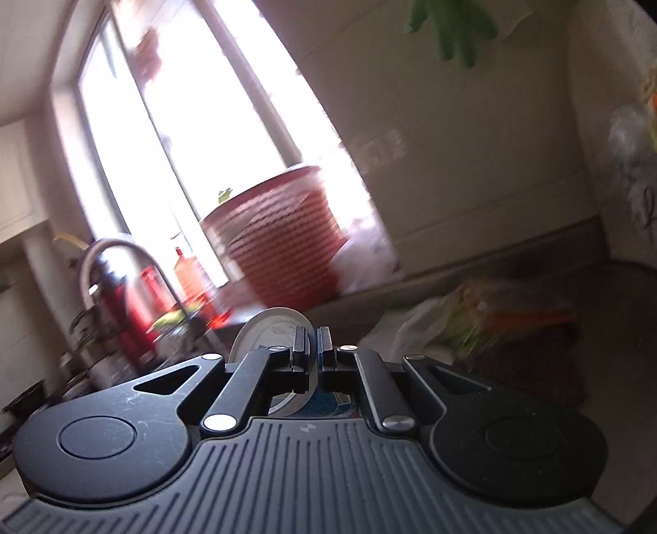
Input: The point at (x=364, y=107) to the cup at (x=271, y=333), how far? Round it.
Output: 35 centimetres
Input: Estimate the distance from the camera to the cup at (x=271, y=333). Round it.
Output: 13 centimetres
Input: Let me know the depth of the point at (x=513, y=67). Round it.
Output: 24 centimetres
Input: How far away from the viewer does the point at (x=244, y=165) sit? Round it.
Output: 71 centimetres
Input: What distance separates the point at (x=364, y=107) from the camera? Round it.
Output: 37 centimetres
